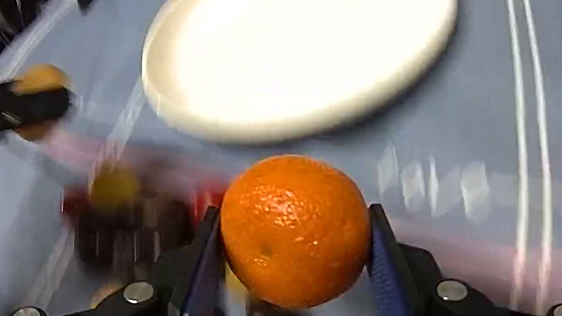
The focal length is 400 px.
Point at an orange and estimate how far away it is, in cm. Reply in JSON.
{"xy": [293, 217], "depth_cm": 9.8}
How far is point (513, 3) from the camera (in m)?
0.26
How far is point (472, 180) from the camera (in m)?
0.20
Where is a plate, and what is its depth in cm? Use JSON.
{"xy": [243, 61], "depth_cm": 31.7}
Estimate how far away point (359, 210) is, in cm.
10.4
